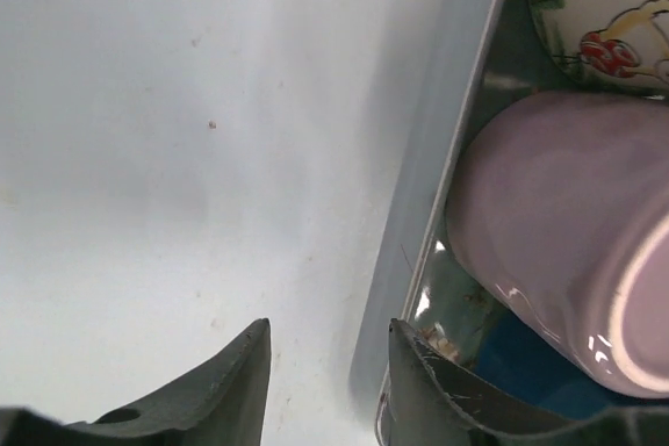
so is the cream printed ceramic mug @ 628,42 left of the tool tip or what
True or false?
False
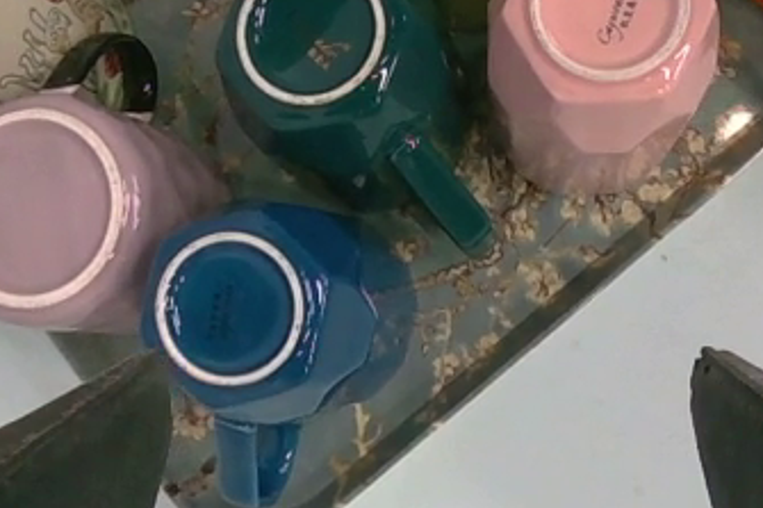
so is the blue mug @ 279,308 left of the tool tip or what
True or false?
True
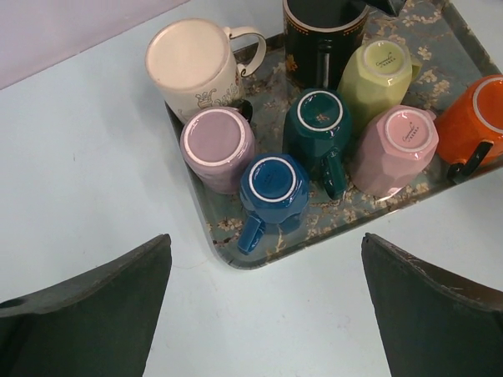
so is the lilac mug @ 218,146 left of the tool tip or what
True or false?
True
